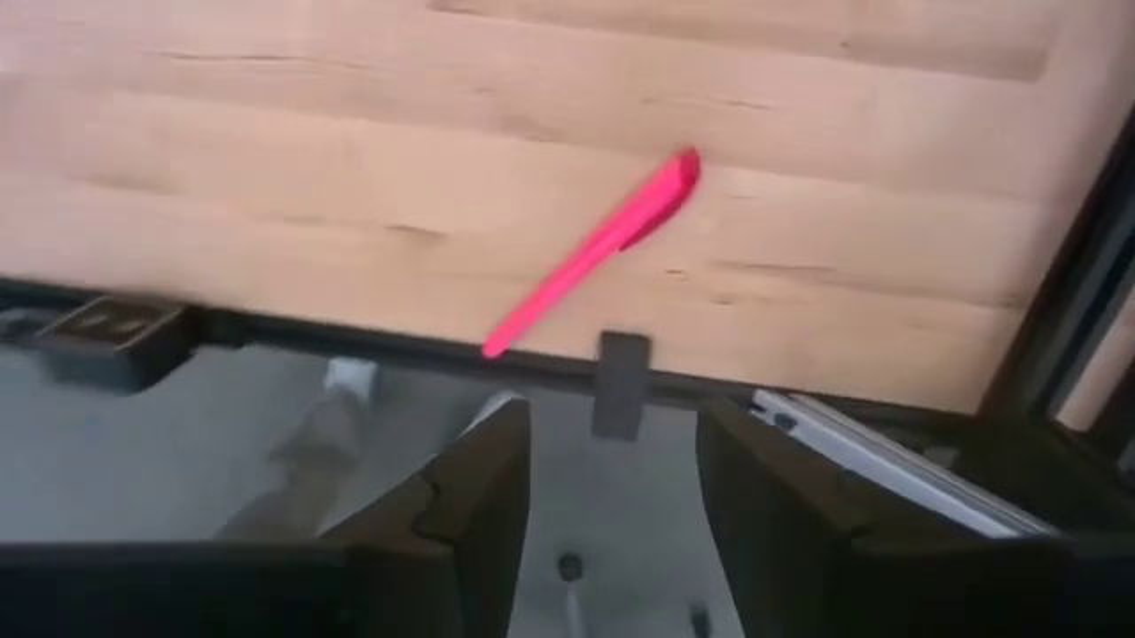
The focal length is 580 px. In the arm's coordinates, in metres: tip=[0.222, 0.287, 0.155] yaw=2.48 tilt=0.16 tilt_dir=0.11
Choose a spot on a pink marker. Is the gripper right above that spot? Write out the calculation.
Pink marker: pixel (594, 250)
Where the gripper would land: (629, 197)
Error right in the image: about -0.015 m
Error up in the image: about -0.025 m
Image right, in the arm's axes = (cos(yaw), sin(yaw)) = (cos(2.48), sin(2.48)) = (-0.789, 0.614)
Image up, in the arm's axes = (-sin(yaw), cos(yaw)) = (-0.614, -0.789)
Move = error right * image right + error up * image up = -0.015 * (-0.789, 0.614) + (-0.025) * (-0.614, -0.789) = (0.027, 0.011) m
Target = tip + move = (0.222, 0.287) + (0.027, 0.011) = (0.249, 0.298) m
Distance to move = sqrt(0.027^2 + 0.011^2) = 0.029 m
Lined up (within 0.02 m)? 0.029 >= 0.02, so no
